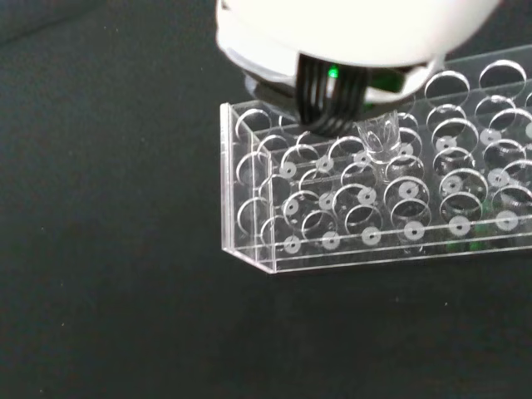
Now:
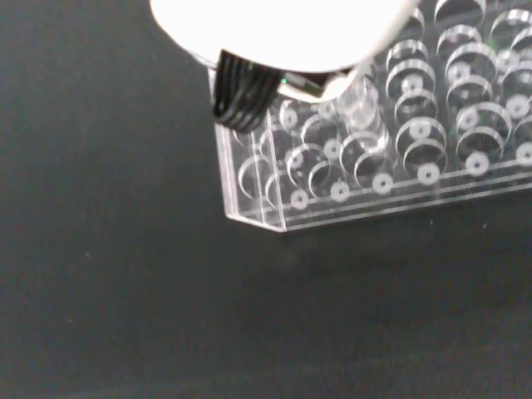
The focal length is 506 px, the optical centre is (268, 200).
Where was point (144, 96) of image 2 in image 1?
[133, 170]
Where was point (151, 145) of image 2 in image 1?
[136, 217]
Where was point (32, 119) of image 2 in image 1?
[24, 189]
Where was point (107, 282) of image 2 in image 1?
[83, 350]
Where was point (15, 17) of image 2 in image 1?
[16, 95]
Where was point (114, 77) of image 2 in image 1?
[106, 152]
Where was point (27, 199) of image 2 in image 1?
[11, 266]
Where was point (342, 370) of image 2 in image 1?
out of view
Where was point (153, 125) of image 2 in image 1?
[139, 198]
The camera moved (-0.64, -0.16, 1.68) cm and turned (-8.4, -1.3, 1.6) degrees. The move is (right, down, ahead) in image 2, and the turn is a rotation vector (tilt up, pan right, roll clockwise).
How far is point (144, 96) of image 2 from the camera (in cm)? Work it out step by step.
Same point in image 1: (133, 170)
Lens distortion: small
With the camera's turn undone = (133, 170) rotated by (8.4, 1.3, -1.6) degrees = (141, 98)
Disparity in x = 141 - 144 = -3 px, too small to triangulate
Depth: about 34.0 cm
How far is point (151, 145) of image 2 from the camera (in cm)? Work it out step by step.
Same point in image 1: (136, 217)
Lens distortion: small
With the camera's turn undone = (136, 217) rotated by (8.4, 1.3, -1.6) degrees = (147, 146)
Disparity in x = 147 - 151 = -4 px, too small to triangulate
Depth: about 33.4 cm
